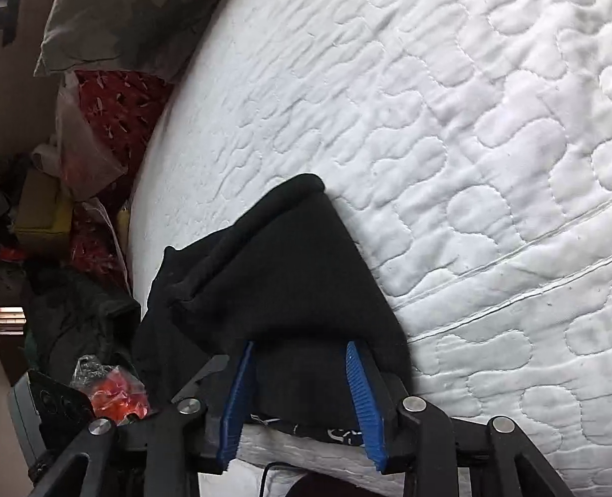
What is the distance between the point at 203,288 and the mattress near 492,123, measured point to point?
[A] 161 mm
[B] 87 mm
=> A
What is the distance between the point at 504,154 and the point at 239,318, measured point to point?
[A] 140 mm
[B] 70 mm
[C] 281 mm
=> A
What is the distance between the point at 132,289 and the point at 424,272, measured point to point?
[A] 748 mm
[B] 292 mm
[C] 1199 mm
[D] 467 mm
=> A
What is the distance between the point at 337,244 and the point at 309,115, measured point to point?
[A] 18 mm
[B] 148 mm
[C] 36 mm
[D] 73 mm
=> D
